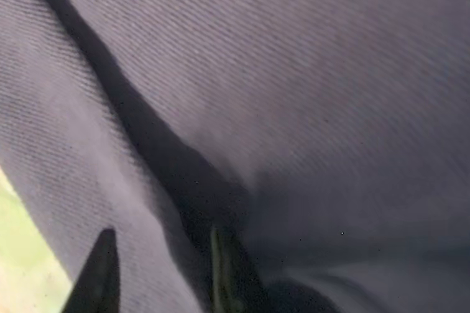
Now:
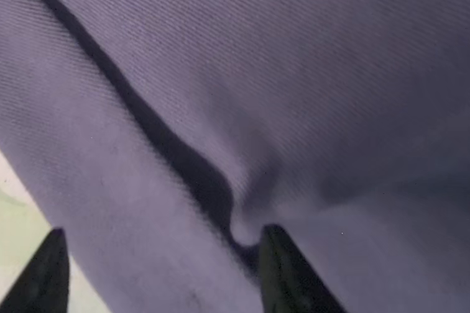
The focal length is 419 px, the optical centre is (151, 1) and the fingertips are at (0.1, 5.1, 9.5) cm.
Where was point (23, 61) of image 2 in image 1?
[5, 41]
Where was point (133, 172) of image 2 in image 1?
[122, 181]
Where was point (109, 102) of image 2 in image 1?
[89, 95]
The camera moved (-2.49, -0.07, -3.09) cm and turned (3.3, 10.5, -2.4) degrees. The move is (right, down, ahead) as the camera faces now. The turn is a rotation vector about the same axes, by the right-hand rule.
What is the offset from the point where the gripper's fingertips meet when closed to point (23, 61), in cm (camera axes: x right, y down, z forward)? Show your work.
In image 1: (5, 41)
Lens distortion: small
With the camera's turn undone = (5, 41) rotated by (-3.3, -10.5, 2.4) degrees = (-92, 62)
Disparity in x = -92 - 23 = -115 px
Pixels from centre = -92 - 151 = -243 px
Depth = (focal length * move right - pixels from centre * move ahead) / disparity = (419 * (-2.49) - (-243) * (-3.09)) / (-115) = (-1043.31 - 750.87) / (-115) = -1794.18 / (-115) = 15.6 cm
Right of the camera = (x - centre x) * depth / focal length = (23 - 151) * 15.6 / 419 = -4.8 cm
Down from the camera = (y - centre y) * depth / focal length = (61 - 1) * 15.6 / 419 = 2.2 cm
Offset = (right, down, depth) - fingertips = (-4.8, 2.2, 15.6) - (0.1, 5.1, 9.5) = (-4.9, -2.9, 6.1) cm
Between the fingers? no
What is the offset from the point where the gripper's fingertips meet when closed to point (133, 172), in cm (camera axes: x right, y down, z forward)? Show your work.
In image 1: (122, 181)
Lens distortion: small
With the camera's turn undone = (122, 181) rotated by (-3.3, -10.5, 2.4) degrees = (32, 214)
Disparity in x = 32 - 133 = -101 px
Pixels from centre = 32 - 151 = -119 px
Depth = (focal length * move right - pixels from centre * move ahead) / disparity = (419 * (-2.49) - (-119) * (-3.09)) / (-101) = (-1043.31 - 367.71) / (-101) = -1411.02 / (-101) = 14.0 cm
Right of the camera ~ -0.6 cm
Down from the camera ~ 5.3 cm
Offset = (right, down, depth) - fingertips = (-0.6, 5.3, 14.0) - (0.1, 5.1, 9.5) = (-0.7, 0.2, 4.5) cm
Between the fingers? no
